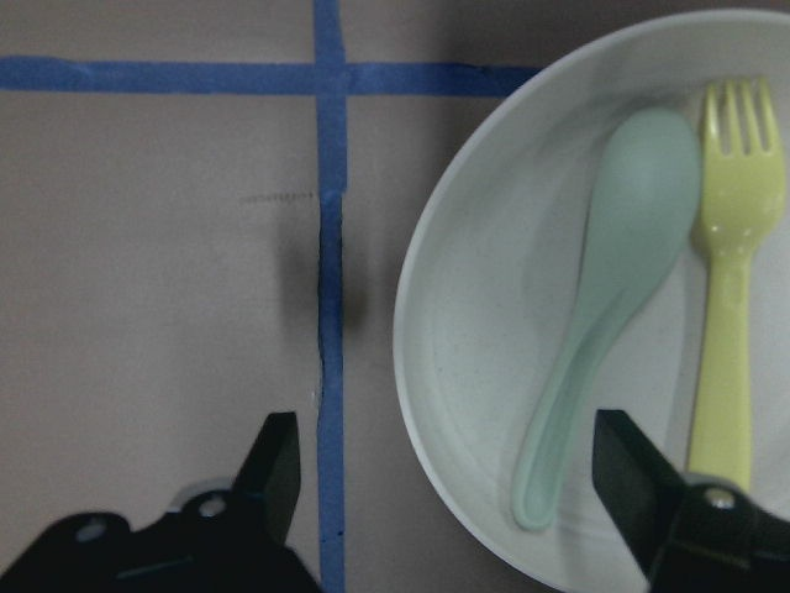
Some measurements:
How much should the hand move in the plane at right angles to the fingers to point right at the yellow fork at (742, 206)? [metres] Digits only. Use signs: + is left and down.

-0.097, -0.060

Q: how far are the fingertips from the fork handle at (720, 450)? [metres] Digits only.

0.116

How far must you still advance to be level with the yellow fork at (742, 206)? [metres] Digits only.

0.044

